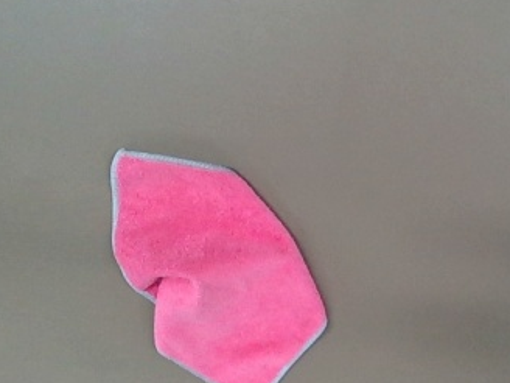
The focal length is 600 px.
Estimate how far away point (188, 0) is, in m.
0.511
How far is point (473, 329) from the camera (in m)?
0.575
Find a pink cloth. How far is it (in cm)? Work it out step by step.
Position in the image: (201, 245)
Endpoints: (149, 298), (288, 233)
Apparent span = √((288 − 149)² + (298 − 233)²) = 153 px
Real span ≈ 15.0 cm
Distance = focal length × real span / apparent span = 600 × 15.0 / 153 = 58.8 cm
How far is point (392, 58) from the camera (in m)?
0.518
